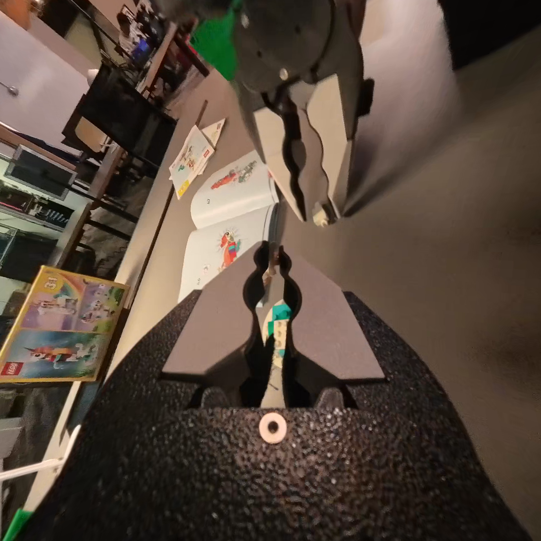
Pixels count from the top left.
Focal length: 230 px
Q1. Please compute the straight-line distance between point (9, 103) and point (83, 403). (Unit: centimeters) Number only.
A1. 741.2

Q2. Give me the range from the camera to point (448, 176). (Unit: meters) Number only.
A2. 0.166

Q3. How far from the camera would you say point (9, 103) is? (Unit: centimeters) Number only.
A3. 460.5

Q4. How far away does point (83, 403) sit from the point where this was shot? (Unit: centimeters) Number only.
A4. 44.4

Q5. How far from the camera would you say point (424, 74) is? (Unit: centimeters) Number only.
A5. 20.8

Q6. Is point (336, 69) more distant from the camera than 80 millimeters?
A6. yes

